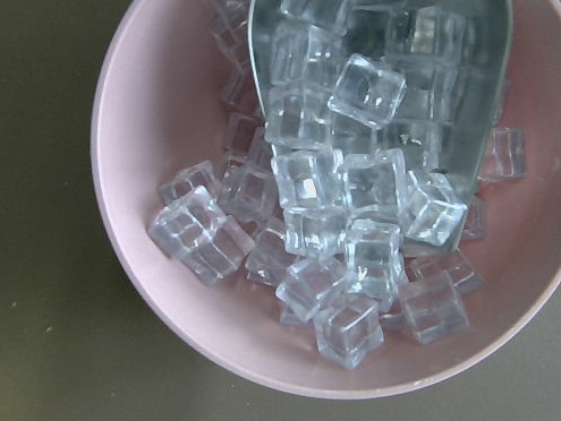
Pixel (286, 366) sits 22.4 centimeters from the camera.
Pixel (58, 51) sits 30.0 centimeters from the camera.
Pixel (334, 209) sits 21.6 centimeters from the camera.
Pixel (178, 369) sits 31.3 centimeters from the camera.
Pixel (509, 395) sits 31.2 centimeters from the camera.
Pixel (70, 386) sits 31.4 centimeters from the camera.
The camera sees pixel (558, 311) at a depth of 30.8 centimeters.
